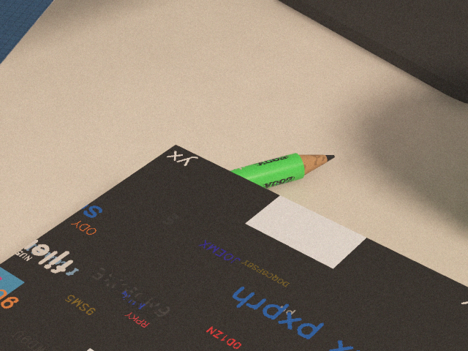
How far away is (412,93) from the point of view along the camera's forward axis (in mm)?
446

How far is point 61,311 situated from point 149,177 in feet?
0.211

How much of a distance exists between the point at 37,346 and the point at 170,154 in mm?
92

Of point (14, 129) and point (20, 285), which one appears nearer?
point (20, 285)

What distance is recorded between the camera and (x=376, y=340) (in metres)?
0.284

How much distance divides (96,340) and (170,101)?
0.566ft

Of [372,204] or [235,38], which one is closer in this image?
[372,204]

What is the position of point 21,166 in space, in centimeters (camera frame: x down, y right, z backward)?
(-0.3, -8.0, -40.1)

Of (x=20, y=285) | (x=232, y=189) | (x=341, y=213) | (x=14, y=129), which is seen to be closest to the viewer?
(x=20, y=285)

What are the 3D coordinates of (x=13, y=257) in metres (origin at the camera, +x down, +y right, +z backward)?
(0.024, -0.064, -0.308)

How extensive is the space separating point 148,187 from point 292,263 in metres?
0.056

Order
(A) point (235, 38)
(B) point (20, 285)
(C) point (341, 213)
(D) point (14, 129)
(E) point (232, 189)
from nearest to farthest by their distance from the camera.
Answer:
1. (B) point (20, 285)
2. (E) point (232, 189)
3. (C) point (341, 213)
4. (D) point (14, 129)
5. (A) point (235, 38)

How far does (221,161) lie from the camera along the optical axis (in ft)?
1.330

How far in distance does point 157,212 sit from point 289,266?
0.046 m

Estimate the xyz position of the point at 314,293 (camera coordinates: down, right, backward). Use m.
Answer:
(0.033, 0.023, -0.298)

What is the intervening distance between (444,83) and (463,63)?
0.014 metres

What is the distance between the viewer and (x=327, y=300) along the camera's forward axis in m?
0.296

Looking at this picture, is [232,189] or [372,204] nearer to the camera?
[232,189]

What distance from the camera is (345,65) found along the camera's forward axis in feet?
1.520

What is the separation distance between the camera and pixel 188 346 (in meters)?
0.281

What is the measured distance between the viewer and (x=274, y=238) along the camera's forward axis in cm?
31.7

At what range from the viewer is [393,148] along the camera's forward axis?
1.358ft

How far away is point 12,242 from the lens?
366 millimetres
